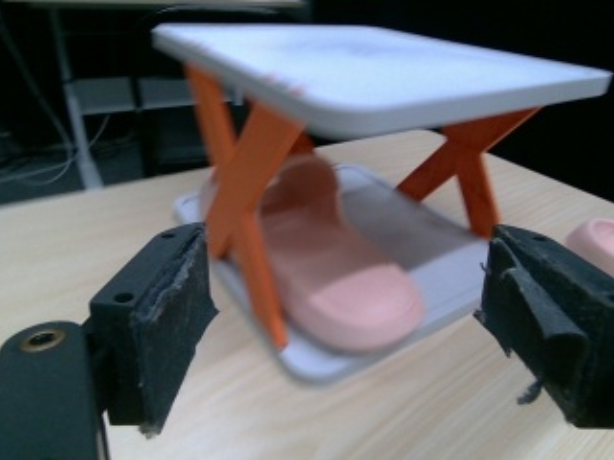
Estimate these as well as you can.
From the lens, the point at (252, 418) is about 9 in away.
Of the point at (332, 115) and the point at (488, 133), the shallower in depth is the point at (332, 115).
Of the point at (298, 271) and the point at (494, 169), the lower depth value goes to the point at (298, 271).
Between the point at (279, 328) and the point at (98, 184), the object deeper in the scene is the point at (98, 184).
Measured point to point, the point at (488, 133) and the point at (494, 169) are 10 in apart.
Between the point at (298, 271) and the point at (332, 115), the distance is 6 in.
